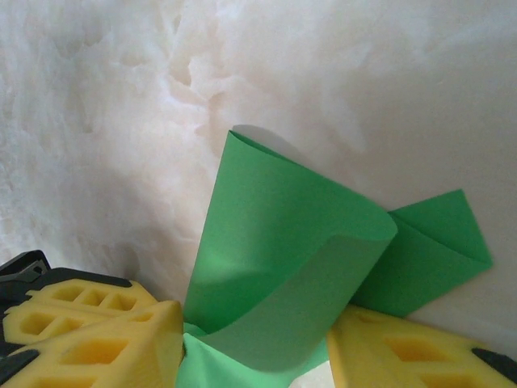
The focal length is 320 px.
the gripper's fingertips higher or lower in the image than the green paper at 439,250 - Lower
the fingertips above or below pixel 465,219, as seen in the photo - Below
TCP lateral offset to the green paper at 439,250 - Right 0.040 metres
